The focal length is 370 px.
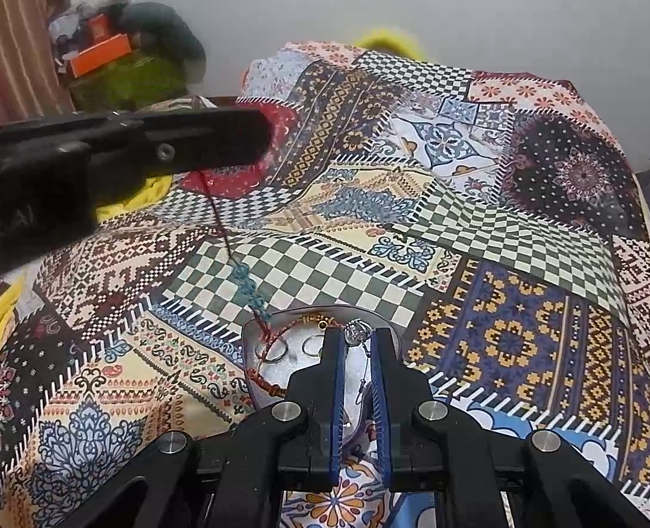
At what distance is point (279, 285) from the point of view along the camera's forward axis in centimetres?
28.9

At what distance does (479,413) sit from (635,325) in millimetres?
228

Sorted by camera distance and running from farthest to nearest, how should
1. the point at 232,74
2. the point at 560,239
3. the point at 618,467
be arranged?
1. the point at 232,74
2. the point at 560,239
3. the point at 618,467

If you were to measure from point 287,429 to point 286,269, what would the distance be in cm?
22.8

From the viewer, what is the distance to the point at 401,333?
0.255 meters

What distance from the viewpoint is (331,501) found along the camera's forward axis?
178 millimetres

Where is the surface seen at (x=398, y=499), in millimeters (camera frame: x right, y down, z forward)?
(39, 135, 174)

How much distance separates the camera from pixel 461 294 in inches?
10.64

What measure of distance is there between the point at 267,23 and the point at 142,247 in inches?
54.86

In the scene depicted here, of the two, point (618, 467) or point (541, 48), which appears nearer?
point (618, 467)

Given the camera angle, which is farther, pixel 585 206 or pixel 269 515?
pixel 585 206

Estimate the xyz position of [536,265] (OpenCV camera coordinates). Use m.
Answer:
(0.188, 0.003, 0.288)

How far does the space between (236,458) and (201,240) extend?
0.991 feet

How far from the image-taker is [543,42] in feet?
3.149

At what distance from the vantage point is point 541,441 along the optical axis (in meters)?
0.061

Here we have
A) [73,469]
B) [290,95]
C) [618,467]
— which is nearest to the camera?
[618,467]

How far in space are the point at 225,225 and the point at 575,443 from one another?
394 millimetres

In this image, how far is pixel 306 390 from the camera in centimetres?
8.9

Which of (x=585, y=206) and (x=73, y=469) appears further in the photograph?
(x=585, y=206)

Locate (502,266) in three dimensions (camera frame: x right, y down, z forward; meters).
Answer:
(0.151, 0.003, 0.286)

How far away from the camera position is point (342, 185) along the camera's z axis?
0.479 meters

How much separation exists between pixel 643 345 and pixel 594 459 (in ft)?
0.575

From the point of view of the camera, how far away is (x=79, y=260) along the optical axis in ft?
1.115
